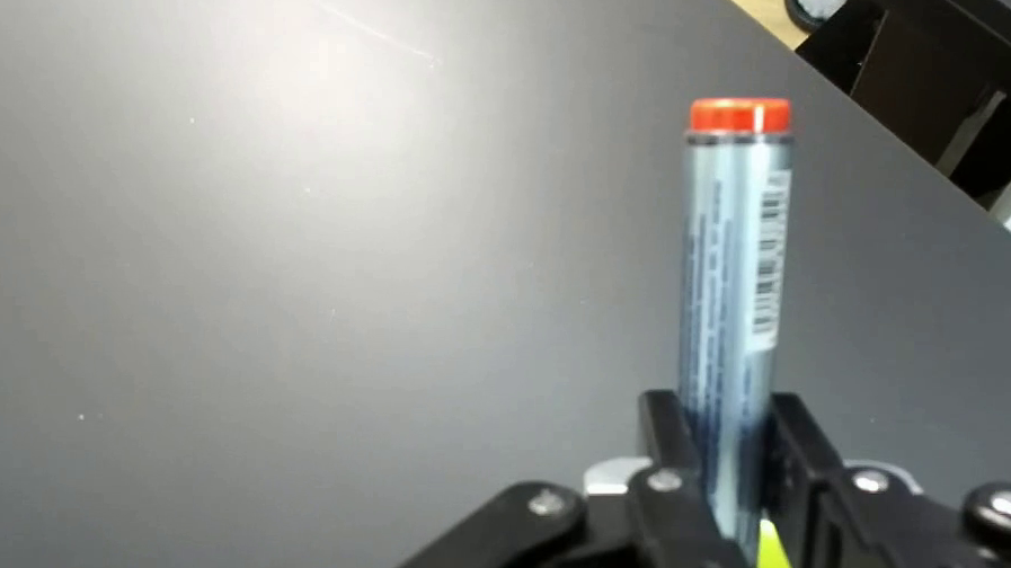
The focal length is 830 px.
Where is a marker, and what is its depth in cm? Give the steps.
Location: (735, 283)
Edges: (681, 324), (778, 327)
Size in the image = √((778 − 681)² + (327 − 324)²) = 97 px
Physical size ≈ 1.8 cm
Depth = focal length × physical size / size in the image = 830 × 1.8 / 97 = 15.4 cm
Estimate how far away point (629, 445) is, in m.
0.319
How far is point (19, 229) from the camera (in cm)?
35.9
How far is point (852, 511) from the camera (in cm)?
12.1
